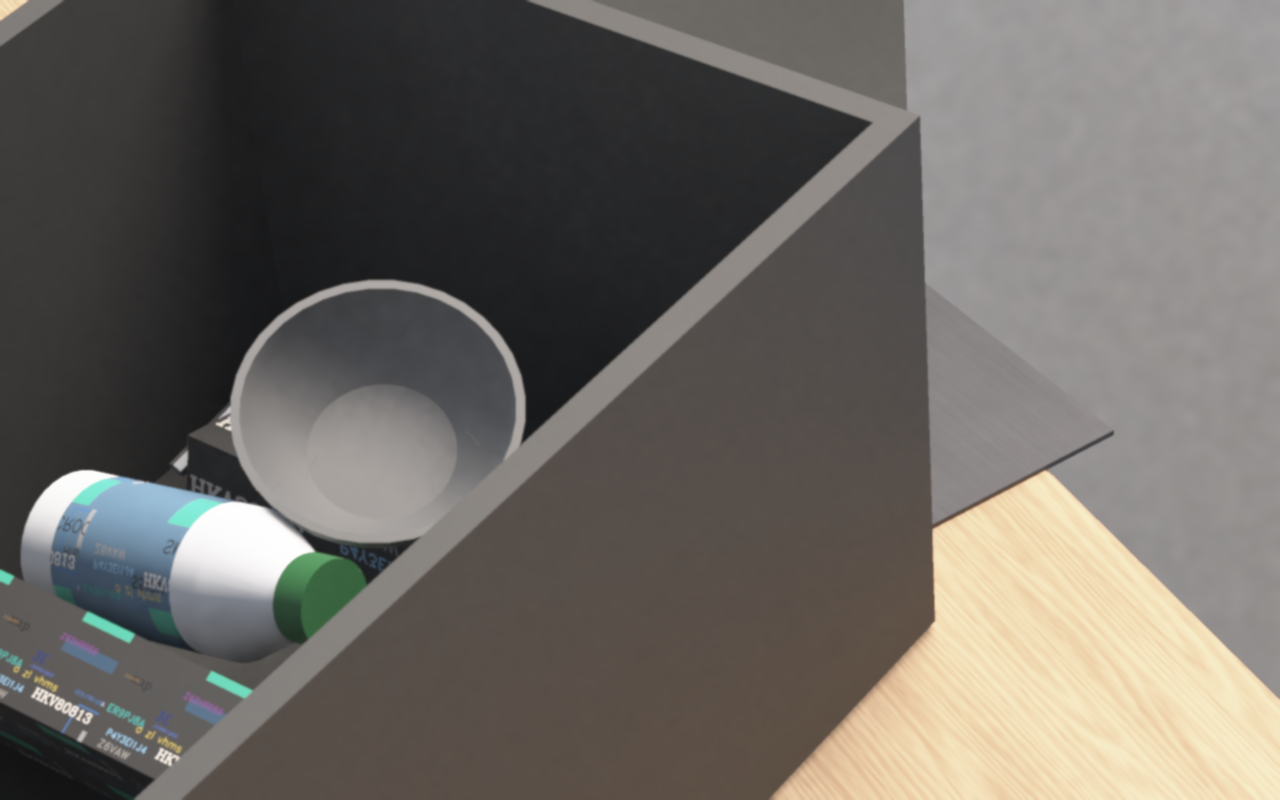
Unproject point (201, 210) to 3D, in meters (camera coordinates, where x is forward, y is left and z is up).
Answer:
(1.471, 0.161, 0.070)

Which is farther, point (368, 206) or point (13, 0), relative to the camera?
point (13, 0)

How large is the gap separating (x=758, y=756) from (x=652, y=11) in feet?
5.382

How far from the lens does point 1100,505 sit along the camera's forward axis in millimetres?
2175

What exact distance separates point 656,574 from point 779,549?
7.5 centimetres

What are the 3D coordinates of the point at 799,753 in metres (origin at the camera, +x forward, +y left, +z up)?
(1.364, -0.054, -0.121)

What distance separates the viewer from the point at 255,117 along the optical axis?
4.842 feet

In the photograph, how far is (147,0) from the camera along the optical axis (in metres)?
1.404

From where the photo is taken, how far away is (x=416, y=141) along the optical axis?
1.426 metres

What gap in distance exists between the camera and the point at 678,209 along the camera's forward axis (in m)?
1.361

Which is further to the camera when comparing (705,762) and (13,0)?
(13,0)

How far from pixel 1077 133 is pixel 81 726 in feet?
2.923

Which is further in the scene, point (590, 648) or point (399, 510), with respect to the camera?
point (399, 510)

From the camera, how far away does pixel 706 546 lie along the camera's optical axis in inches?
49.56

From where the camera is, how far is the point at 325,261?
1500 millimetres

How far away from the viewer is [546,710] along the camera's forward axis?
1.209 meters

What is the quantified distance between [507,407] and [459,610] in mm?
189
